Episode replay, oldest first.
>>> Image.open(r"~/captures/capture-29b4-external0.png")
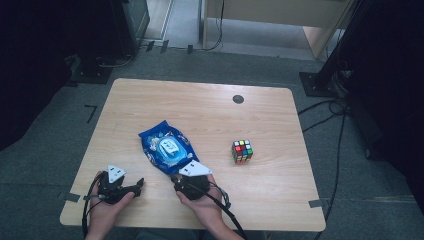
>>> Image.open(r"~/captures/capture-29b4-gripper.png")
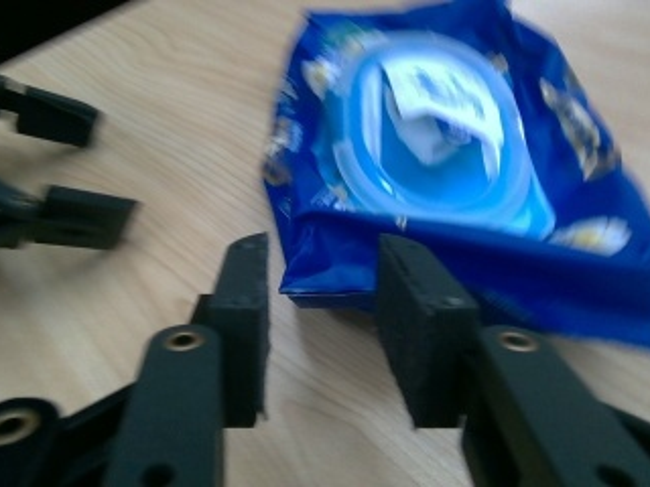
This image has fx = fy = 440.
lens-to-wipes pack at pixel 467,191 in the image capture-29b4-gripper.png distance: 7 inches
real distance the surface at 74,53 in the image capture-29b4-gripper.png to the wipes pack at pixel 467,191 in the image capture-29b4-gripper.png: 12 inches
